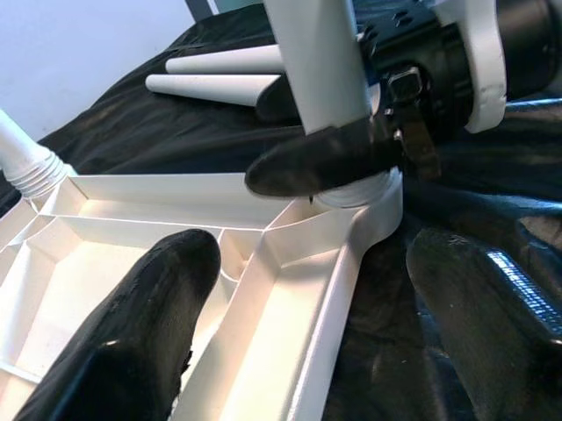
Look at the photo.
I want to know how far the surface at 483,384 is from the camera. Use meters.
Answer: Approximately 0.073 meters.
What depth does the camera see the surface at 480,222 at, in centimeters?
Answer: Around 22.1 centimeters.
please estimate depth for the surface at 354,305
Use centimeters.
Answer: Close to 21.4 centimeters.
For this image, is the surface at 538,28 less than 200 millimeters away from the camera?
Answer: Yes.
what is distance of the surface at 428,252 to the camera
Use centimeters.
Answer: Close to 8.9 centimeters.
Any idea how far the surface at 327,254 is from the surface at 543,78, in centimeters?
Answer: Estimated: 14.4 centimeters.
